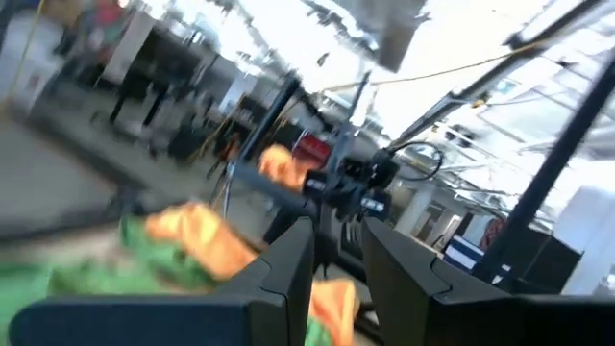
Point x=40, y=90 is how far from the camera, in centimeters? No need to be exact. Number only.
334
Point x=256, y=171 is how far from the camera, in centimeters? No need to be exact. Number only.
117
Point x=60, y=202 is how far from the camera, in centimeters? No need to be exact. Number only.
215
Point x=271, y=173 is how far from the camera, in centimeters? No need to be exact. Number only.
117
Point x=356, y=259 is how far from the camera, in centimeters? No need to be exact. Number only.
113
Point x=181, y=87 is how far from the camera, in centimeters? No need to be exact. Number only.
464
